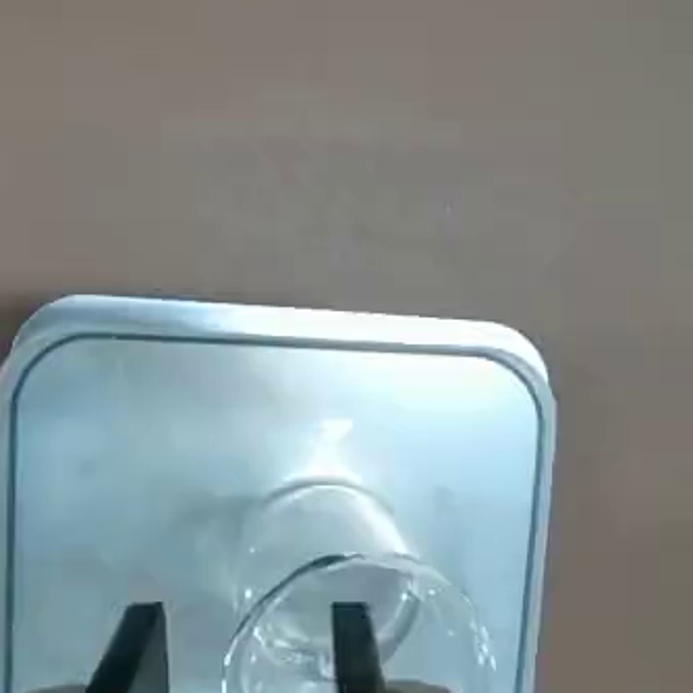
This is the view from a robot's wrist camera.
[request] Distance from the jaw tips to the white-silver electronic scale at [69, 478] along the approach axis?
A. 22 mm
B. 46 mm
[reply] B.
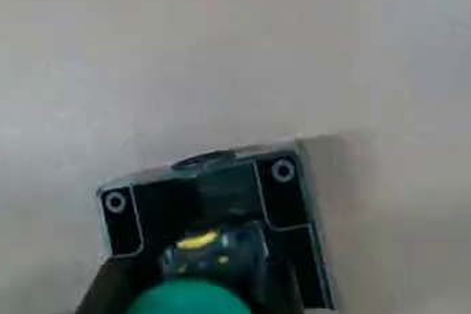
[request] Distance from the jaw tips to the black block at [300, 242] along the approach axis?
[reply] 12 mm
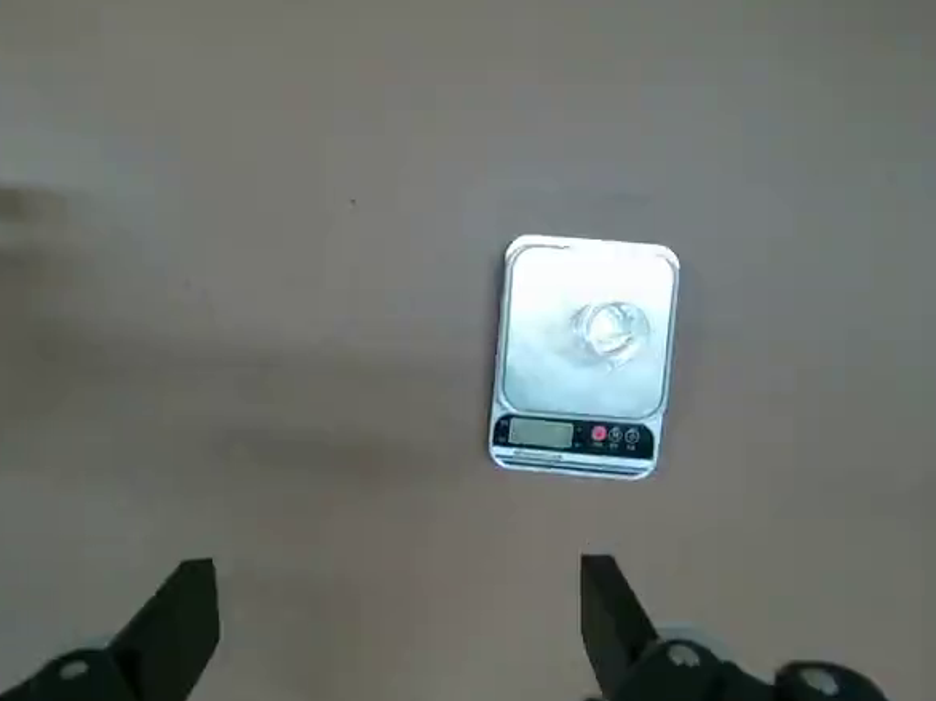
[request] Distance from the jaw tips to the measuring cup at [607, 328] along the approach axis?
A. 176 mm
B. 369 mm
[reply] B.
